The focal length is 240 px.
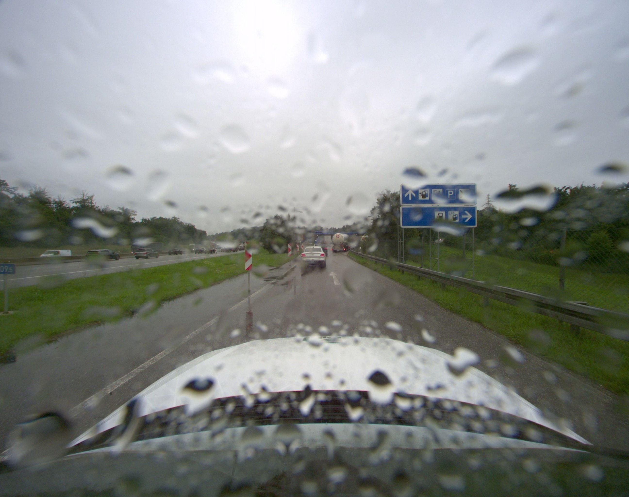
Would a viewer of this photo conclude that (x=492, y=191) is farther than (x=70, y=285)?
Yes

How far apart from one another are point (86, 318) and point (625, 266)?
56457 mm

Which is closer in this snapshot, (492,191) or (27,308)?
(27,308)

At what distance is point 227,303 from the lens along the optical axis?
8.09 meters

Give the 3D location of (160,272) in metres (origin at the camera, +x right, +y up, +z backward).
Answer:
(-9.10, -1.45, -13.51)

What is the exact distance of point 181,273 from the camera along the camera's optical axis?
14178 mm

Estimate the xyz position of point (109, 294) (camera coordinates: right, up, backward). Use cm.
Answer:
(-724, -162, -813)

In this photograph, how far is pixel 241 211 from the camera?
27.5 feet

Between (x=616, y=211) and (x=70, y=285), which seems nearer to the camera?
(x=70, y=285)

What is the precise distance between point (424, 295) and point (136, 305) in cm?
808

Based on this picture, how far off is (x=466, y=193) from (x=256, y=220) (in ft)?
40.4

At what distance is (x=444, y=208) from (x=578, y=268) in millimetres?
45436

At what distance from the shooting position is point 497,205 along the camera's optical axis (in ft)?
43.5

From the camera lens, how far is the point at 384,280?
10576 millimetres

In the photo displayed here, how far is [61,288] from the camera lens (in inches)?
319

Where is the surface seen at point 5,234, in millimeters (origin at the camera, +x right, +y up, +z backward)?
(-79870, 3298, -60040)

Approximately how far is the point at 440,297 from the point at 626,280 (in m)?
45.2

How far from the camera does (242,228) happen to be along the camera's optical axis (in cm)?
854

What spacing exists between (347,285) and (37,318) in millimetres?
8648

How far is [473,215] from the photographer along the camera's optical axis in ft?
45.4

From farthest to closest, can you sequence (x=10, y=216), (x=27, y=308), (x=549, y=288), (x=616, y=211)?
(x=10, y=216) > (x=616, y=211) > (x=549, y=288) > (x=27, y=308)

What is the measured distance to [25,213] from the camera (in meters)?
62.6

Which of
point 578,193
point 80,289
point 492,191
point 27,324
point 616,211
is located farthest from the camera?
point 578,193
